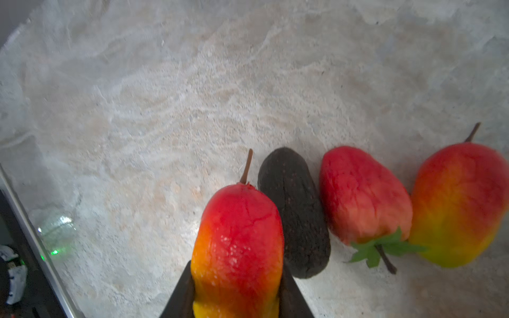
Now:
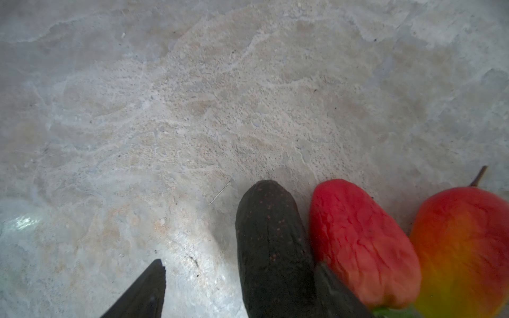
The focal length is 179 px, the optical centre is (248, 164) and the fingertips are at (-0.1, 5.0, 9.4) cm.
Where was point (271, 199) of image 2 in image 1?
[285, 158]
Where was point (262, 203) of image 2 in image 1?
[278, 161]
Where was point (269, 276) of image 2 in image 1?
[286, 214]
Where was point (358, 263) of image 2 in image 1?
[357, 202]
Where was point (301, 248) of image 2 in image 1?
[310, 194]
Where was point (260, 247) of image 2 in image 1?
[278, 193]
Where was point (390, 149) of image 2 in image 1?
[394, 118]
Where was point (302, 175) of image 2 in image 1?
[313, 146]
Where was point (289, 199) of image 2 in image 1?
[300, 159]
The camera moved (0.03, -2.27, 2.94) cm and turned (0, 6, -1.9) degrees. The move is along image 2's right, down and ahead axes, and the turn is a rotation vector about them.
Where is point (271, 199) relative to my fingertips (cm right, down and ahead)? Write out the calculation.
Match in image 1: (285, 158)
Lens distortion: small
With the camera's turn undone = (285, 158) rotated by (0, -6, 1.9) degrees = (266, 159)
Disparity in y = 159 - 199 = -40 px
Pixels from centre = 159 - 164 = -5 px
Depth = (focal length * move down - pixels from centre * move ahead) / disparity = (179 * (-2.27) - (-5) * 2.94) / (-40) = (-406.33 - (-14.7)) / (-40) = -391.63 / (-40) = 9.8 cm
Right of the camera = (x - centre x) * depth / focal length = (271 - 248) * 9.8 / 179 = 1.3 cm
Down from the camera = (y - centre y) * depth / focal length = (199 - 164) * 9.8 / 179 = 1.9 cm
Offset = (right, down, depth) - fingertips = (1.3, 1.9, 9.8) - (-0.1, 5.0, 9.4) = (1.4, -3.1, 0.4) cm
Between the fingers? no
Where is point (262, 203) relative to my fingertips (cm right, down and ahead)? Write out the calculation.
Match in image 1: (278, 161)
Lens distortion: small
With the camera's turn undone = (278, 161) rotated by (0, -6, 1.9) degrees = (259, 162)
Disparity in y = 162 - 203 = -41 px
Pixels from centre = 162 - 164 = -2 px
Depth = (focal length * move down - pixels from centre * move ahead) / disparity = (179 * (-2.27) - (-2) * 2.94) / (-41) = (-406.33 - (-5.88)) / (-41) = -400.45 / (-41) = 9.8 cm
Right of the camera = (x - centre x) * depth / focal length = (262 - 248) * 9.8 / 179 = 0.8 cm
Down from the camera = (y - centre y) * depth / focal length = (203 - 164) * 9.8 / 179 = 2.1 cm
Offset = (right, down, depth) - fingertips = (0.8, 2.1, 9.8) - (-0.1, 5.0, 9.4) = (0.9, -2.9, 0.4) cm
Between the fingers? no
